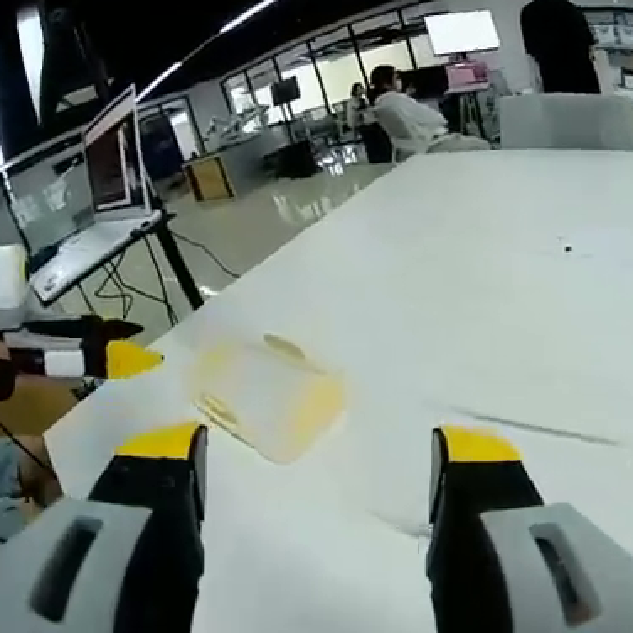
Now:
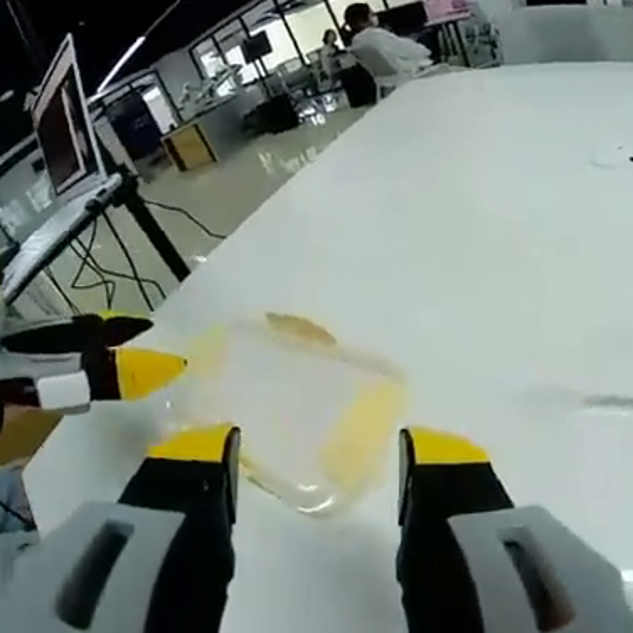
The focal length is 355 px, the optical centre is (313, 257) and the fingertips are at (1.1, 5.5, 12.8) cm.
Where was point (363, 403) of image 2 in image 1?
[317, 395]
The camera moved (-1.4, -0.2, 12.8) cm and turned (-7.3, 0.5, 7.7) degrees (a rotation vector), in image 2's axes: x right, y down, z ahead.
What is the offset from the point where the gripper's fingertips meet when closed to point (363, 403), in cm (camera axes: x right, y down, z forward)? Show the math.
Same point in image 1: (317, 395)
Lens distortion: small
Corrected for the turn = (317, 395) rotated by (7.3, -0.5, -7.7) degrees = (329, 344)
Disparity in y = 344 − 403 = -59 px
Pixels from centre = 344 − 257 = 87 px
Depth = (focal length × move down − pixels from centre × move ahead) / disparity = (355 × (-0.2) − 87 × 12.8) / (-59) = (-71 − 1113.6) / (-59) = -1184.6 / (-59) = 20.1 cm
Right of the camera ≈ 3.0 cm
Down from the camera ≈ 8.8 cm
From the fingertips = (right, down, depth) − fingertips = (3.0, 8.8, 20.1) − (1.1, 5.5, 12.8) = (1.9, 3.3, 7.3) cm
Would the fingertips close on that exact spot? no
